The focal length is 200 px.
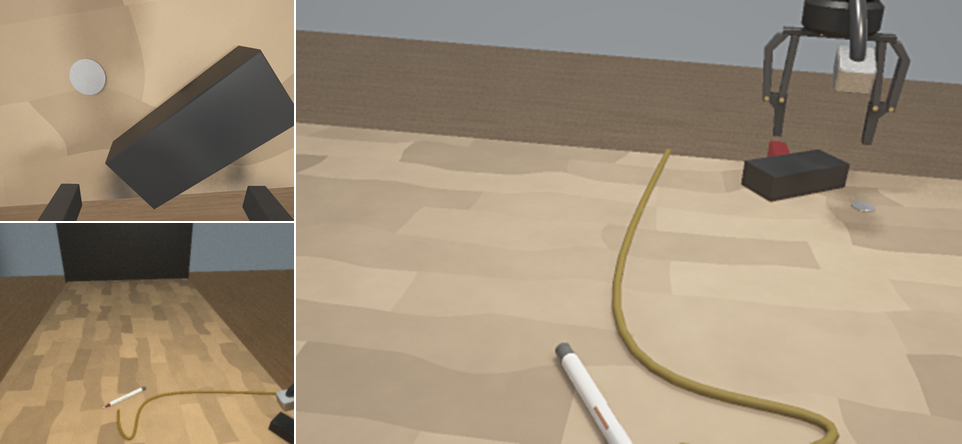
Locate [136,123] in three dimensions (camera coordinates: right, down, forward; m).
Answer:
(-0.007, 0.009, 0.140)

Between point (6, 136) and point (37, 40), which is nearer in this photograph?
point (37, 40)

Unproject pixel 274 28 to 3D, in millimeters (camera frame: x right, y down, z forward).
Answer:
(73, -47, 116)

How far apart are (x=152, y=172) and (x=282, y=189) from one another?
139.8 cm

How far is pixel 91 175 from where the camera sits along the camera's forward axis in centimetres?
15.9

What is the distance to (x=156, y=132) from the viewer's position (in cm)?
11.2

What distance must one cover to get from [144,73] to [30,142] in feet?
0.325

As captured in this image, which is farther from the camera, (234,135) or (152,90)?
(152,90)

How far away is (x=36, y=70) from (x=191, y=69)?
9.8 centimetres

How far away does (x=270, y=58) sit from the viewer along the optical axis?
0.122 meters

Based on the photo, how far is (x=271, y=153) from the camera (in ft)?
0.481

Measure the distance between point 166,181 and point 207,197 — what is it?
1258 millimetres

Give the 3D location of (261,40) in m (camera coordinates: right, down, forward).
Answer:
(0.067, -0.041, 0.119)

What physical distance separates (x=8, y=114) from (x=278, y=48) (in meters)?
0.181

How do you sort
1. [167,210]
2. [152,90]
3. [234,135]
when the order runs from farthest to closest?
[167,210], [152,90], [234,135]

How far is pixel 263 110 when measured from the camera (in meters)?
0.105

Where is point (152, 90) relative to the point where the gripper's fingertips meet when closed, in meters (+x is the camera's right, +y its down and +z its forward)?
(-0.004, -0.055, 0.032)

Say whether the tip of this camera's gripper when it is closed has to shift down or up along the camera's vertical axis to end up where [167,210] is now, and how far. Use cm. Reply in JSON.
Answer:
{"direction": "down", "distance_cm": 58.6}

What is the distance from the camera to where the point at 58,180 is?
0.529 ft

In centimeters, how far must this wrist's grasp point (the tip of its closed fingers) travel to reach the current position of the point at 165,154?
2.4

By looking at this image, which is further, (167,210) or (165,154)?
(167,210)

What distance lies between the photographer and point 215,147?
11.4cm

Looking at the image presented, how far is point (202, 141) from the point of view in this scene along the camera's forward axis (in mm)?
113

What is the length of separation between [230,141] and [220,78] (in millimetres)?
36

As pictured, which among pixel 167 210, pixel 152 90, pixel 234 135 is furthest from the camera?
pixel 167 210

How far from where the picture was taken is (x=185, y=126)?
4.33 inches

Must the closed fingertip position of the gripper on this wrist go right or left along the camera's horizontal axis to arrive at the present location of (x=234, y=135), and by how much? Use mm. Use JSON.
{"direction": "right", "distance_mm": 40}
